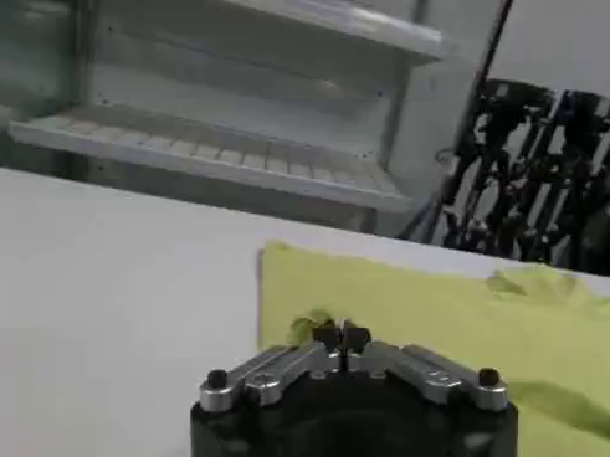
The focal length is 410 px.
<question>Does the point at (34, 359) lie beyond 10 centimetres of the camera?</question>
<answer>yes</answer>
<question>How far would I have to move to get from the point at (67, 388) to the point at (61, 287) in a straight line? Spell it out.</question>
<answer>ten centimetres</answer>
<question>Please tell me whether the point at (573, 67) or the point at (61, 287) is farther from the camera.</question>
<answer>the point at (573, 67)</answer>
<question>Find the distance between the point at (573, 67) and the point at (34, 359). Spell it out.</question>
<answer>one hundred eighty centimetres</answer>
